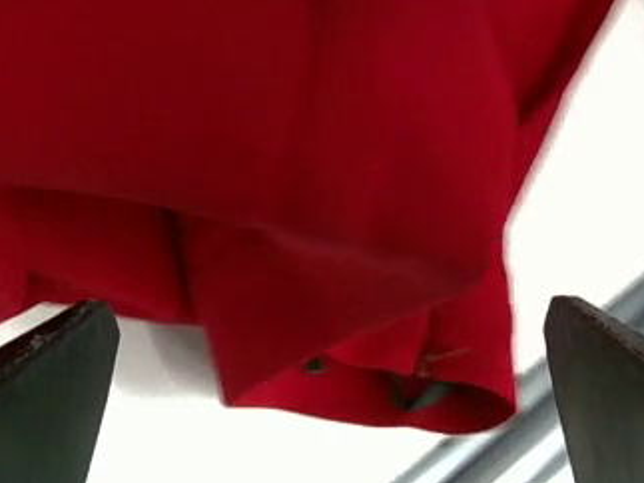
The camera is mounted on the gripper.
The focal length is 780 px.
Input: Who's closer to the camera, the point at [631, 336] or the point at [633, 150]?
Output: point at [631, 336]
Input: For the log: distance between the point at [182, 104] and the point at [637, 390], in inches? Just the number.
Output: 4.8
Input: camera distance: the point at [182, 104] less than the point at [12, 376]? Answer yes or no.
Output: no
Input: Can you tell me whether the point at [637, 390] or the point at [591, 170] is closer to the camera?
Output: point at [637, 390]
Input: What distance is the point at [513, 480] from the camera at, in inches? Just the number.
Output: 14.1
